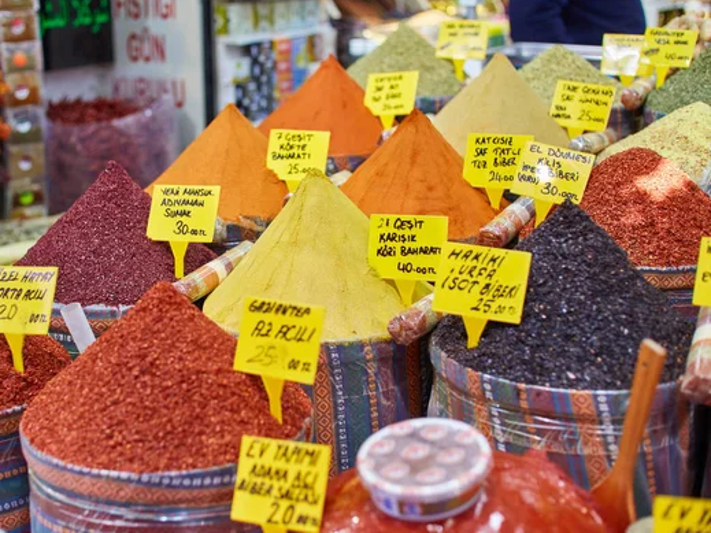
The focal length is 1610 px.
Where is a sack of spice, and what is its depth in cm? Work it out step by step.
Location: (571, 362)
Edge pixels: (522, 241), (640, 513)
Size in the image = sqrt((640 - 522)^2 + (513 - 241)^2) = 296 px
True size: about 37.4 cm
Depth = focal length * true size / size in the image = 1610 * 37.4 / 296 = 203.4 cm
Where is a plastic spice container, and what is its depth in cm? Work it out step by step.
Location: (425, 469)
Edge pixels: (359, 474), (492, 462)
Size in the image = sqrt((492 - 359)^2 + (474 - 462)^2) = 134 px
True size: about 14.8 cm
Depth = focal length * true size / size in the image = 1610 * 14.8 / 134 = 177.8 cm
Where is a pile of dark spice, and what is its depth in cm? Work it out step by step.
Location: (156, 396)
Edge pixels: (28, 410), (296, 385)
Size in the image = sqrt((296 - 28)^2 + (410 - 385)^2) = 269 px
True size: about 32.8 cm
Depth = focal length * true size / size in the image = 1610 * 32.8 / 269 = 196.3 cm
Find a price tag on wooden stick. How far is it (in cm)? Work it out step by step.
Location: (280, 344)
Edge pixels: (277, 419), (281, 302)
Size in the image = sqrt((281 - 277)^2 + (419 - 302)^2) = 117 px
True size: about 14.5 cm
Depth = focal length * true size / size in the image = 1610 * 14.5 / 117 = 199.5 cm
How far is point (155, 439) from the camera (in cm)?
190.5
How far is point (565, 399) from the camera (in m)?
1.965
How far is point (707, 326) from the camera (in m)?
2.052
